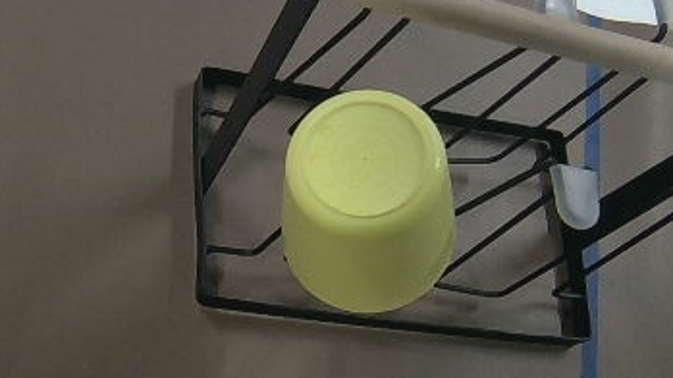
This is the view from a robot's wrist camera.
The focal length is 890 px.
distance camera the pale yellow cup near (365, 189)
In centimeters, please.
31.6
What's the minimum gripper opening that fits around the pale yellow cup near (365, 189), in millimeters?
62
